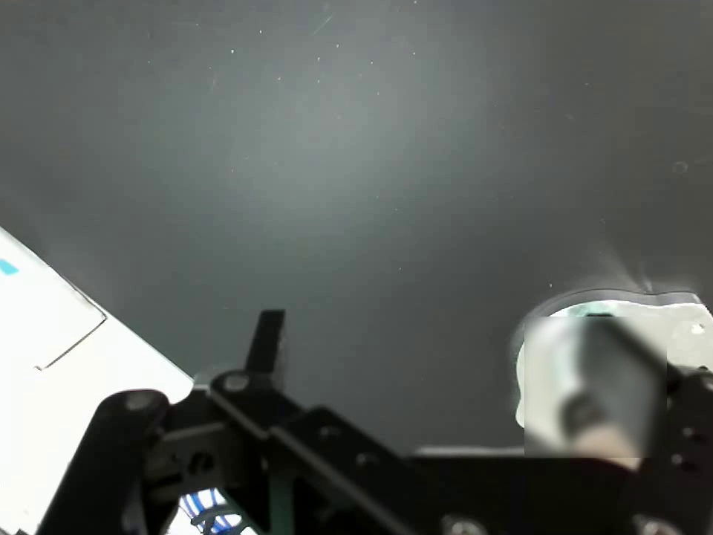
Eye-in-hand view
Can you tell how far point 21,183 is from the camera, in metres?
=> Point 21,183 sits about 0.575m away.
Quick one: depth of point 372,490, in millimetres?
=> 79mm.
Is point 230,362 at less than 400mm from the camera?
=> No
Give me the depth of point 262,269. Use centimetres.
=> It's about 54.6cm away.
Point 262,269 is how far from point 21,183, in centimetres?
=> Around 28.4cm, point to point.
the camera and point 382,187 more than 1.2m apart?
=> No
